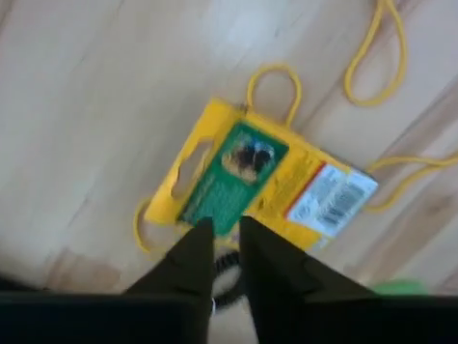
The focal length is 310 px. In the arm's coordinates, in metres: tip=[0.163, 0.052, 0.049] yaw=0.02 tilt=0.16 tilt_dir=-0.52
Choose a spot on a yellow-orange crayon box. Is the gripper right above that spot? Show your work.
Yellow-orange crayon box: pixel (260, 185)
Spot straight below the gripper: (208, 174)
Offset right in the picture: about 0.026 m
Offset up in the picture: about -0.006 m
Picture right, in the arm's axes = (cos(yaw), sin(yaw)) = (cos(0.02), sin(0.02)) = (1.000, 0.020)
Picture up, in the arm's axes = (-sin(yaw), cos(yaw)) = (-0.020, 1.000)
Move = offset right * picture right + offset up * picture up = 0.026 * (1.000, 0.020) + (-0.006) * (-0.020, 1.000) = (0.026, -0.005) m
Target = tip + move = (0.163, 0.052) + (0.026, -0.005) = (0.189, 0.047) m
Distance to move = sqrt(0.026^2 + (-0.005)^2) = 0.026 m
Lined up (within 0.02 m)? 0.026 >= 0.02, so no
